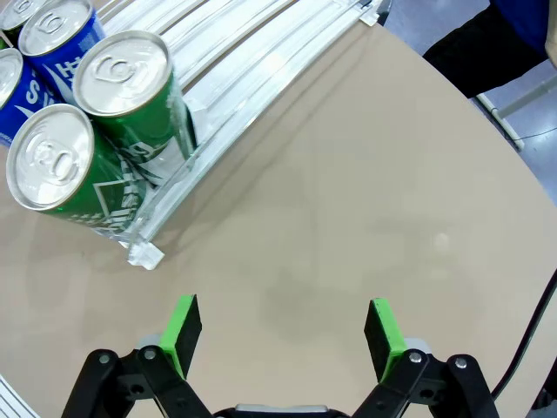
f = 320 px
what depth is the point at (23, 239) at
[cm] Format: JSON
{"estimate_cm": 23.2}
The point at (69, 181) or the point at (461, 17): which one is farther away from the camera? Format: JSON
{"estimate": "point at (461, 17)"}
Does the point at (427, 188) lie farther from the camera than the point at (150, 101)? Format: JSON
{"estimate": true}
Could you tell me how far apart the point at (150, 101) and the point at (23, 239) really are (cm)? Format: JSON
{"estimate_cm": 22.7}
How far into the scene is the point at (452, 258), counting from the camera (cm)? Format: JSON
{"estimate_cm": 29.1}
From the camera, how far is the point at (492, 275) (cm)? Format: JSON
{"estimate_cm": 29.7}
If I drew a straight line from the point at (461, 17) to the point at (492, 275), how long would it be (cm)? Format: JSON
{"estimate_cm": 219.4}
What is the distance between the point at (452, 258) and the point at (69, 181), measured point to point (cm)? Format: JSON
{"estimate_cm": 33.2}
